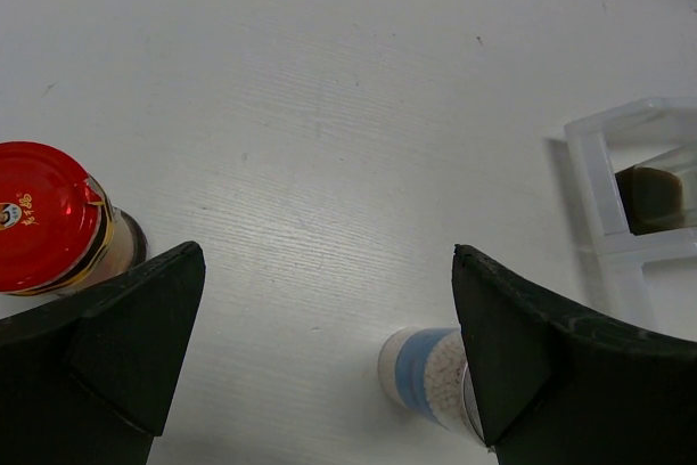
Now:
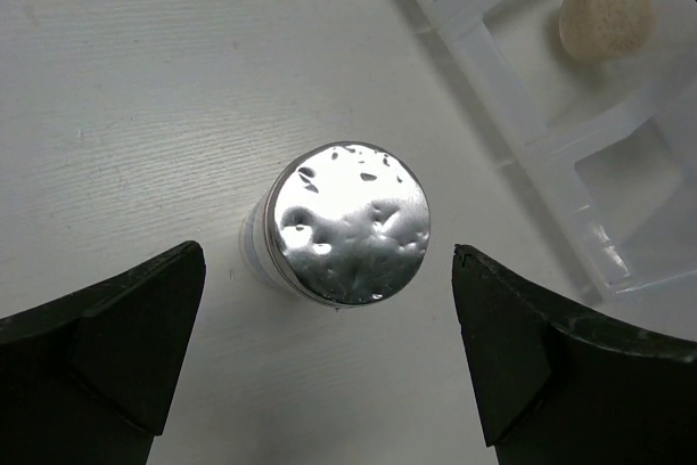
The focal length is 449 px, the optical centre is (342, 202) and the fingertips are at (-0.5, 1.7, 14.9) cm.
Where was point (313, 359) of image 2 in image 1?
out of view
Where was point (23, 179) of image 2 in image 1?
[261, 234]
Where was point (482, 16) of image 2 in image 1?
[643, 264]
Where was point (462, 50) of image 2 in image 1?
[614, 282]
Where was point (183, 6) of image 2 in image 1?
[415, 161]
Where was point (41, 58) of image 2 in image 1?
[310, 159]
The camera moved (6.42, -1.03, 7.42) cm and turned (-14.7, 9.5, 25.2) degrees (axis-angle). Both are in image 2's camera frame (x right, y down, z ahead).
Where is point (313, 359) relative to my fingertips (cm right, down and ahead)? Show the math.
Same point in image 1: out of view, so can't triangulate
Depth ~ 28.8 cm
Right of the camera = (x - centre x) * depth / focal length = (313 - 342) * 28.8 / 449 = -1.9 cm
Down from the camera = (y - centre y) * depth / focal length = (359 - 202) * 28.8 / 449 = 10.1 cm
Offset = (right, down, depth) - fingertips = (-1.9, 10.1, 28.8) - (-0.5, 1.7, 14.9) = (-1.4, 8.4, 13.9) cm
Between the fingers? no
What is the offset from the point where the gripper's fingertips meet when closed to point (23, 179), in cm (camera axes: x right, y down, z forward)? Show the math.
Same point in image 1: (261, 234)
Lens distortion: small
With the camera's turn undone = (261, 234) rotated by (14.7, -9.5, -25.2) degrees = (180, 170)
Parallax in x = 180 - 23 = 157 px
Pixels from centre = 180 - 342 = -162 px
Depth = (focal length * move right - pixels from centre * move ahead) / parallax = (449 * 6.42 - (-162) * 7.42) / 157 = (2882.58 - (-1202.04)) / 157 = 4084.62 / 157 = 26.0 cm
Right of the camera ~ -18.7 cm
Down from the camera ~ -1.4 cm
Offset = (right, down, depth) - fingertips = (-18.7, -1.4, 26.0) - (-0.5, 1.7, 14.9) = (-18.2, -3.1, 11.1) cm
Between the fingers? no
